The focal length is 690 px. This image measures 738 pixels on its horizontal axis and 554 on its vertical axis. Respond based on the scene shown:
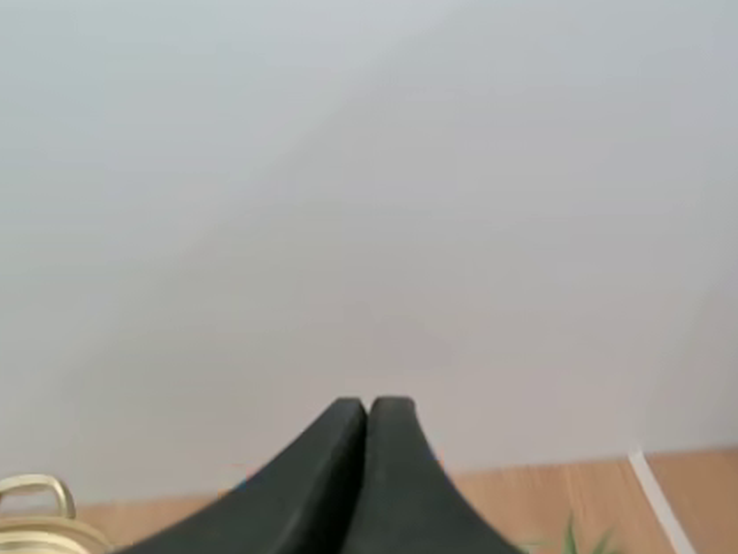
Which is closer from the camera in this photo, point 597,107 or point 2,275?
point 597,107

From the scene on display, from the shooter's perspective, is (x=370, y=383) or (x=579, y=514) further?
(x=370, y=383)

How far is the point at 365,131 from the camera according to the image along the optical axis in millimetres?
460

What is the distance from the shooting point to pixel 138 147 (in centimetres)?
47.3

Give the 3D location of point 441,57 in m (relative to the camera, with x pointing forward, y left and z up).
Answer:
(0.441, -0.048, 0.144)

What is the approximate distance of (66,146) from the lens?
475 millimetres

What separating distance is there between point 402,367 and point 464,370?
46 millimetres

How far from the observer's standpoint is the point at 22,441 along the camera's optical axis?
0.56 m

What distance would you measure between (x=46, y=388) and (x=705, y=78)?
522 millimetres

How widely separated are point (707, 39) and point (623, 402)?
0.27m

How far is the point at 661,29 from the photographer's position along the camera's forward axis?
426 mm

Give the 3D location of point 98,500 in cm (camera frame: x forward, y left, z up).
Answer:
(56.8, 20.9, -17.3)

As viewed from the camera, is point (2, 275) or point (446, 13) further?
point (2, 275)

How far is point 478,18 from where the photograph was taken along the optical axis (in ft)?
1.41

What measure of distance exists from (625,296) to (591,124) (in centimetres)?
13.0

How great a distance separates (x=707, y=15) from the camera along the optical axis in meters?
0.42

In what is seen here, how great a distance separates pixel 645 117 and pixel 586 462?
26.8cm

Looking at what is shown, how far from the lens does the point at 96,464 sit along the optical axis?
1.833 ft

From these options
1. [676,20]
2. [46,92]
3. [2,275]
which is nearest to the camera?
[676,20]

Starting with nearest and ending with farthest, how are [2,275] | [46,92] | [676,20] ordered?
[676,20], [46,92], [2,275]

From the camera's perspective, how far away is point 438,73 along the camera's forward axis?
0.44 meters

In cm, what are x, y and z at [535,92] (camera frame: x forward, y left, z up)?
(44.5, -11.1, 12.3)

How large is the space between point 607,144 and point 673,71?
0.07 meters
